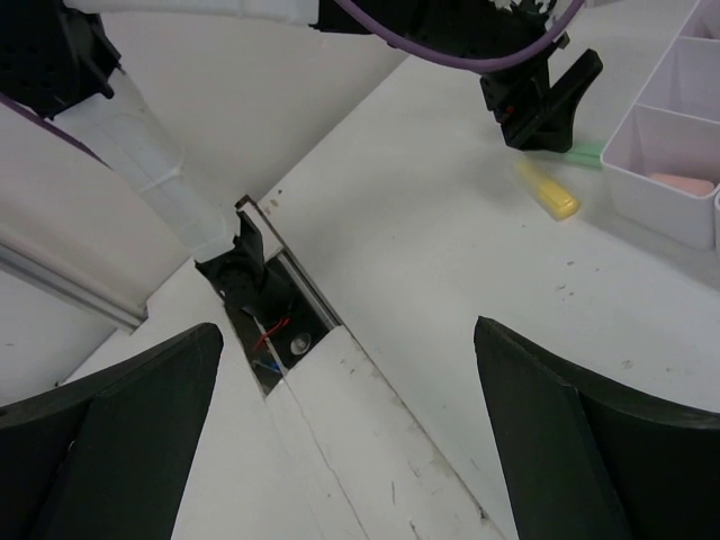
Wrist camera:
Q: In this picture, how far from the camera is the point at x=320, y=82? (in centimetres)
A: Looking through the camera, the point at x=320, y=82 is about 79.9 centimeters away.
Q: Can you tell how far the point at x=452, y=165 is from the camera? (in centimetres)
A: The z-distance from the camera to the point at x=452, y=165 is 57.7 centimeters.
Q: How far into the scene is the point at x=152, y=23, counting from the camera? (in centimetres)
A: From the viewpoint of this photo, the point at x=152, y=23 is 64.5 centimeters away.
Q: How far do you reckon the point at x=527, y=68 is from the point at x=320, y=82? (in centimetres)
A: Between the point at x=527, y=68 and the point at x=320, y=82, the distance is 49.7 centimeters.
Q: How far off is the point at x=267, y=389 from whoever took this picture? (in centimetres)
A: The point at x=267, y=389 lies at roughly 54.0 centimeters from the camera.
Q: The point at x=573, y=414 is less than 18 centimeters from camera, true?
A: Yes.
